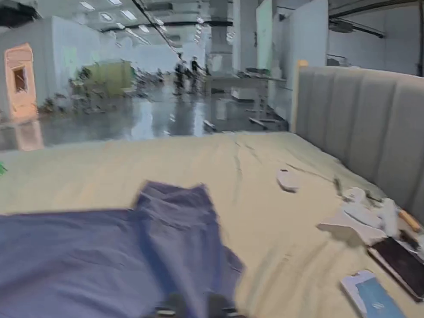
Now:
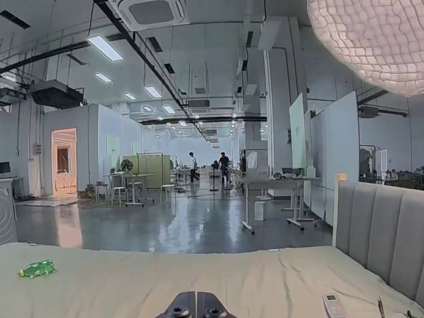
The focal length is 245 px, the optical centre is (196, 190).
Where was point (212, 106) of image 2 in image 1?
[176, 9]
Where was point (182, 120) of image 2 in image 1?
[144, 26]
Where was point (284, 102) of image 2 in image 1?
[252, 5]
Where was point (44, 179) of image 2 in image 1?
[1, 103]
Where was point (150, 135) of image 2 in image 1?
[110, 43]
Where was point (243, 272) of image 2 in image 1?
[194, 149]
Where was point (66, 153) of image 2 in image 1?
[22, 72]
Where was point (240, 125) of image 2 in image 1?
[206, 30]
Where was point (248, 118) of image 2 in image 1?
[214, 23]
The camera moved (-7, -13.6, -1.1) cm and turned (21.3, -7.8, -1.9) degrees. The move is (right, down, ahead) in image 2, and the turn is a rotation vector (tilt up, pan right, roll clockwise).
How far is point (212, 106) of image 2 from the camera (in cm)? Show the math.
Match in image 1: (176, 9)
Lens distortion: too large to triangulate
Depth by eye ≈ 811.2 cm
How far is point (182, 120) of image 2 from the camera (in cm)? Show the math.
Match in image 1: (144, 26)
Lens distortion: too large to triangulate
Depth by eye ≈ 760.7 cm
